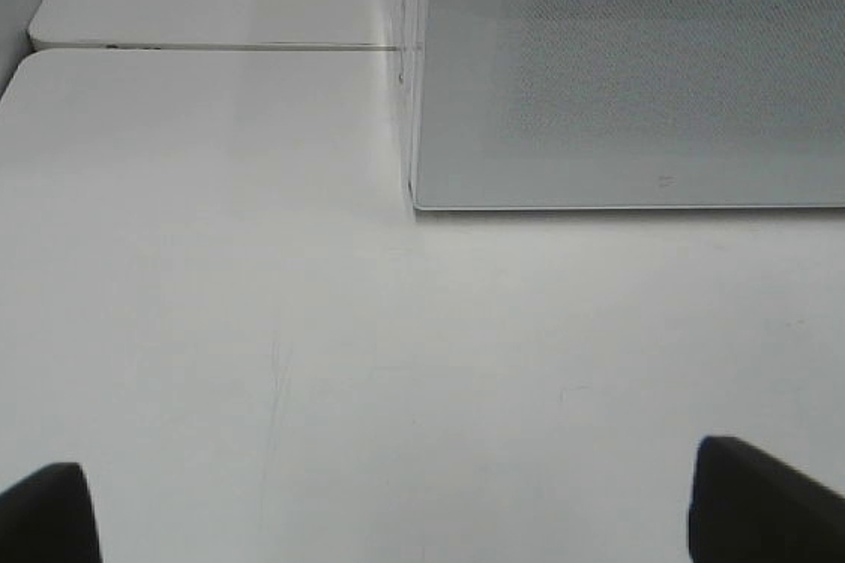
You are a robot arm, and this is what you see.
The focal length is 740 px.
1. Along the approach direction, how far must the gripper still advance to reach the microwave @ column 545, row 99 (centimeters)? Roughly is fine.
Roughly 38 cm ahead of the tips.
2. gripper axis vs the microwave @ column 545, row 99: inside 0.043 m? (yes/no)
No
